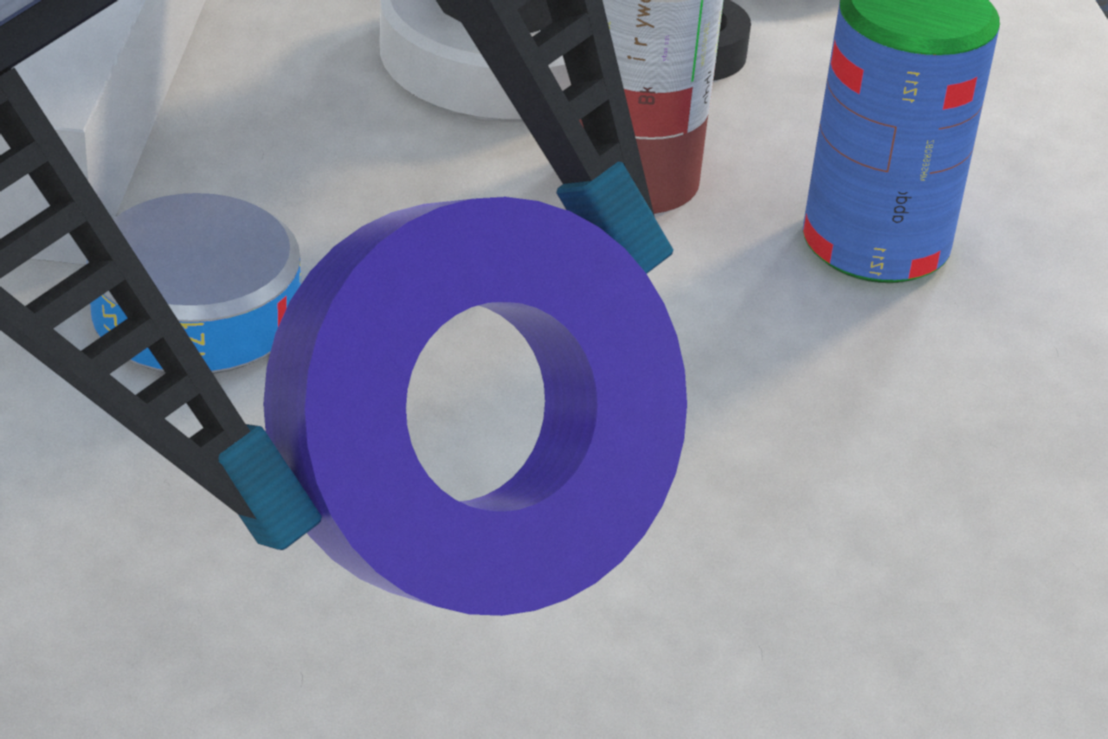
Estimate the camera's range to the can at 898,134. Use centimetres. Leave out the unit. 93.0
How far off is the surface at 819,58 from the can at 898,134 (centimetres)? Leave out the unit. 20.5
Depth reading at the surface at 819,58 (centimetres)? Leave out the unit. 112.7
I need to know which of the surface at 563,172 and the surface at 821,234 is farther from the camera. surface at 821,234
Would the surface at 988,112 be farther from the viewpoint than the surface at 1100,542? yes
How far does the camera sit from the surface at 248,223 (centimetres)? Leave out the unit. 92.7
